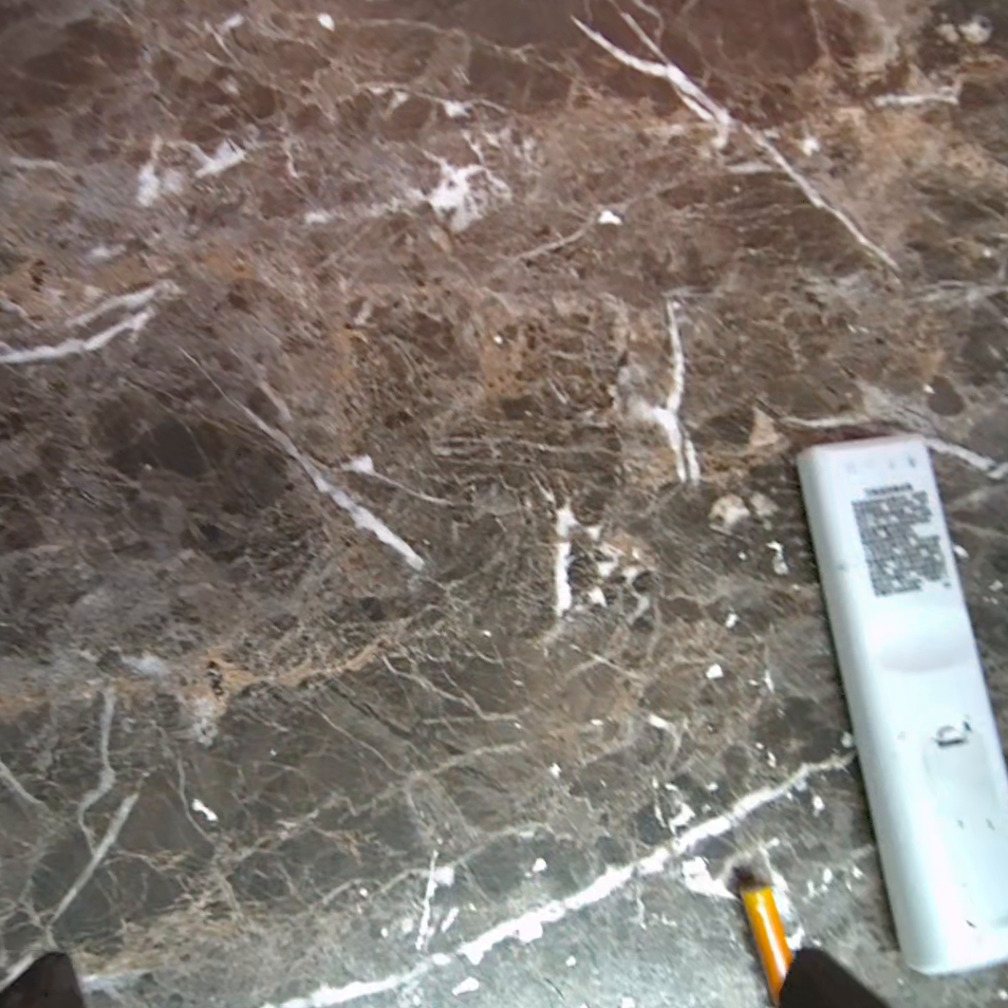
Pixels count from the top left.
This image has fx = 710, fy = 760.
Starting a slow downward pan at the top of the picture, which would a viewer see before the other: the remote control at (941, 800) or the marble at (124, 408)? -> The marble.
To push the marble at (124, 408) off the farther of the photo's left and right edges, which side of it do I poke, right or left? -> Left.
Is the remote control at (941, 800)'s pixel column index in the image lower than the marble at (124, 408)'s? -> No.
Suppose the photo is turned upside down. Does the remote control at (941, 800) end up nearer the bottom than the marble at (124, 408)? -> No.
